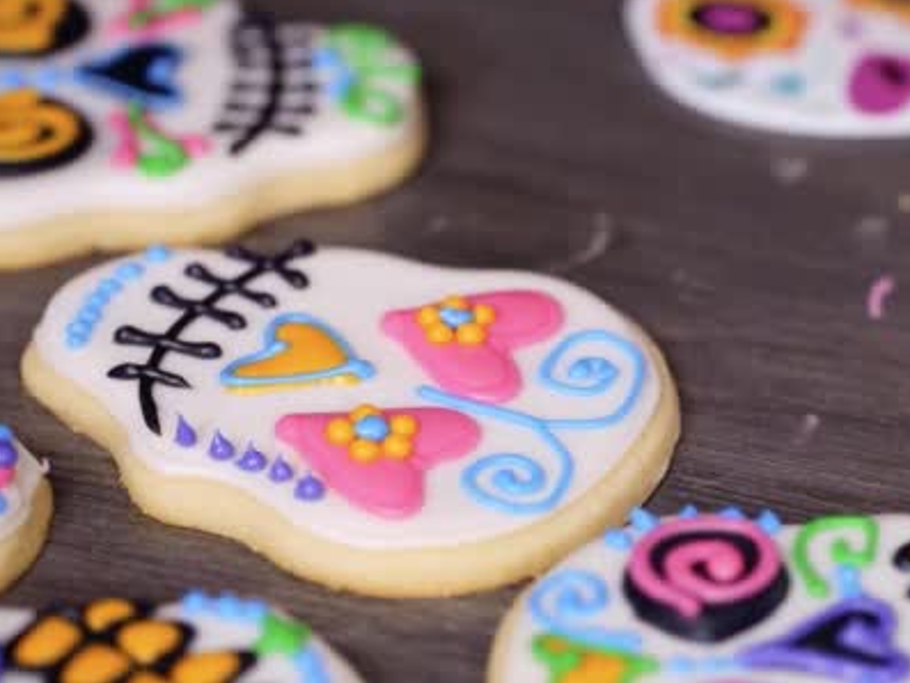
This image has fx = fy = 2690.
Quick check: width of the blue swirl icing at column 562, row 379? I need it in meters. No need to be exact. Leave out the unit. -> 0.03
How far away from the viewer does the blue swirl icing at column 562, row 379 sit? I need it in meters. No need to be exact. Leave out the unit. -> 0.44
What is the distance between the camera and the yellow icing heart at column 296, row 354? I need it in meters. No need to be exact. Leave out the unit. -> 0.44
